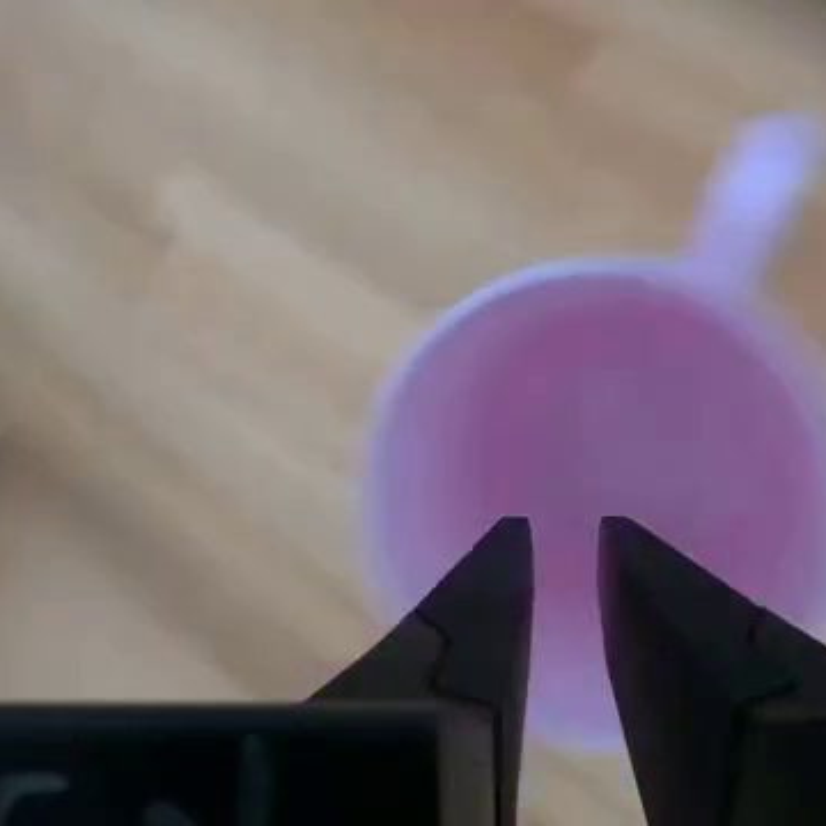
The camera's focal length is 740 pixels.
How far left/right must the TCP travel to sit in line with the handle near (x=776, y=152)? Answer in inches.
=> 2.6 inches right
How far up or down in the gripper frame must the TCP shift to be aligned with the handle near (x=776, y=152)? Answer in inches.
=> 2.1 inches up
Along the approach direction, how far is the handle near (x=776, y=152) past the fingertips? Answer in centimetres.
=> 12.3 centimetres
